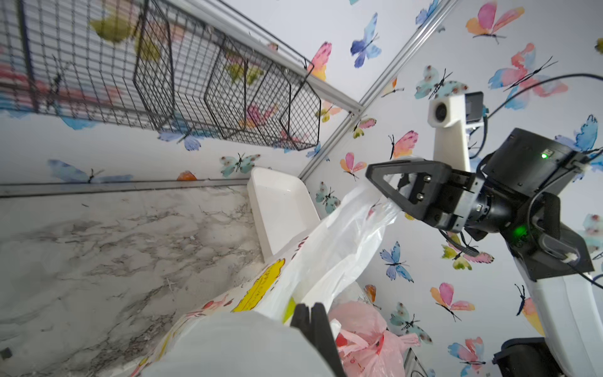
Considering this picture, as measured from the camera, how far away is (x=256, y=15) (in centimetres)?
39.3

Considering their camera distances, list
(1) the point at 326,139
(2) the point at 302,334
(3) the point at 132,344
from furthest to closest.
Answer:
(1) the point at 326,139
(3) the point at 132,344
(2) the point at 302,334

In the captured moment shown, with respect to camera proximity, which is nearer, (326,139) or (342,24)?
(342,24)

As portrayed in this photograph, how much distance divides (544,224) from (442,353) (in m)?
0.727

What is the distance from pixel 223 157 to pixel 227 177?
96mm

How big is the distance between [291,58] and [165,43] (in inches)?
10.29

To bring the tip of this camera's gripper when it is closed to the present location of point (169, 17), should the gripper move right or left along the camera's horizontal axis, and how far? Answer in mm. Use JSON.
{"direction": "left", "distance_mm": 206}

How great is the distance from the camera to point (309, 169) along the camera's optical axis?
100.2 centimetres

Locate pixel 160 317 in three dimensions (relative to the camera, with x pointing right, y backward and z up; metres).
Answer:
(-0.272, -0.397, -0.221)

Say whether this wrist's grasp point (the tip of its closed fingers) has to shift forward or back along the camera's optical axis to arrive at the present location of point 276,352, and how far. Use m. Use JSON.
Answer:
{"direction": "back", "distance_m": 0.032}

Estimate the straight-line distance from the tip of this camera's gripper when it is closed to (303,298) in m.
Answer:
0.040

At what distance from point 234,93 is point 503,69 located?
0.727 m

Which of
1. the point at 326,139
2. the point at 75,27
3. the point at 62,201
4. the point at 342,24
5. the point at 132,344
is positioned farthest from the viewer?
the point at 326,139

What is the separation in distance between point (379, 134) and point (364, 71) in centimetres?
21.7

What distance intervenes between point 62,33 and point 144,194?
31.2 centimetres

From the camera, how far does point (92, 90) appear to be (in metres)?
0.354

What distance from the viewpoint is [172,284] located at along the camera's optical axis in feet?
1.443

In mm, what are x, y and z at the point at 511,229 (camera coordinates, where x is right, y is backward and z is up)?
(240, -244, -40)

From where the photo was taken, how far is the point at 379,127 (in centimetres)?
80.8

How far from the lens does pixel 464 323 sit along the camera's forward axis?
26.77 inches

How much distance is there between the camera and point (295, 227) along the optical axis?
778mm

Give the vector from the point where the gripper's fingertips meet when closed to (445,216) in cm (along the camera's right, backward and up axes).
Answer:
(14.4, -12.1, 2.7)

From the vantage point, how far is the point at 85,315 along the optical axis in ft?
1.119

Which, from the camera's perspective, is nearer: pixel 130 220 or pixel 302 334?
pixel 302 334

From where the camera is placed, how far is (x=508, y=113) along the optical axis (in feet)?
1.905

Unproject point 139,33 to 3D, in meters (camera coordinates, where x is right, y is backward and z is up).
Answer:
(-0.256, -0.328, 0.231)
